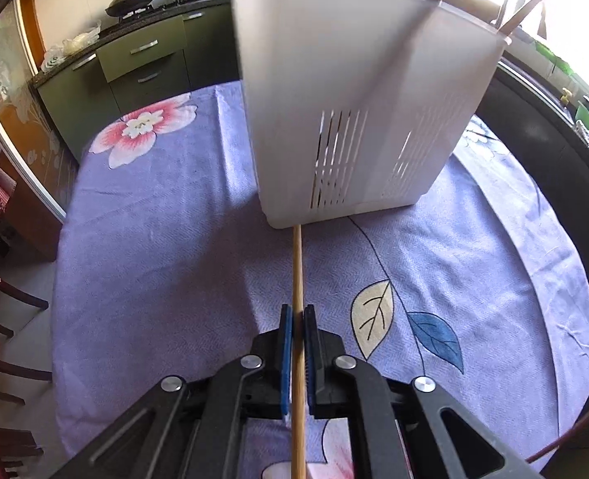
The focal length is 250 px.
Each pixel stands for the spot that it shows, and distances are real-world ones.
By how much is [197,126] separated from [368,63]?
23.0cm

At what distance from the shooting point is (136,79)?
101.9cm

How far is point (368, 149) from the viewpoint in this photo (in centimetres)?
13.0

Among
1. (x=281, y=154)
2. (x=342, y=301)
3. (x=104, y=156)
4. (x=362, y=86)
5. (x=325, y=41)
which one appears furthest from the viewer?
(x=104, y=156)

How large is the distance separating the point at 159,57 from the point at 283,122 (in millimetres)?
1451

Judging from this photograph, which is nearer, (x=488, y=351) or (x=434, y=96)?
(x=434, y=96)

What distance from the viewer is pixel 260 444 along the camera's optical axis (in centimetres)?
11.0

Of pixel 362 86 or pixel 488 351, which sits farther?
pixel 488 351

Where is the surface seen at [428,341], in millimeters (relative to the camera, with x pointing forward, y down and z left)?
(142, 67, -90)

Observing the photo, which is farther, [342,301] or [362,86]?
[342,301]

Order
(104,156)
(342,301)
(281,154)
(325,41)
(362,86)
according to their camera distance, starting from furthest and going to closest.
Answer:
1. (104,156)
2. (342,301)
3. (281,154)
4. (362,86)
5. (325,41)

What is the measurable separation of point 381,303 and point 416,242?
61mm

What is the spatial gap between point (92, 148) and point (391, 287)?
0.392 metres

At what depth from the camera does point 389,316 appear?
0.497 ft

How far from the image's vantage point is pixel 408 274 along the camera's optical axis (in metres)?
0.167

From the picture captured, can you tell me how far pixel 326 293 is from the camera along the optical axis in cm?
16.0

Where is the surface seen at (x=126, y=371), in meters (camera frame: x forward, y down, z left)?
(0.125, 0.087, 0.114)

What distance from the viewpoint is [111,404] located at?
111mm

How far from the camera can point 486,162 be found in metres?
0.248

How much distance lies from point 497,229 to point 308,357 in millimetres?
230

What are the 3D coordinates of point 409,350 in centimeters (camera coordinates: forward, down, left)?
(14.0, 7.1, -7.4)

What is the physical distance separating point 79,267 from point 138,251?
68mm

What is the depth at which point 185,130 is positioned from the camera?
0.829ft
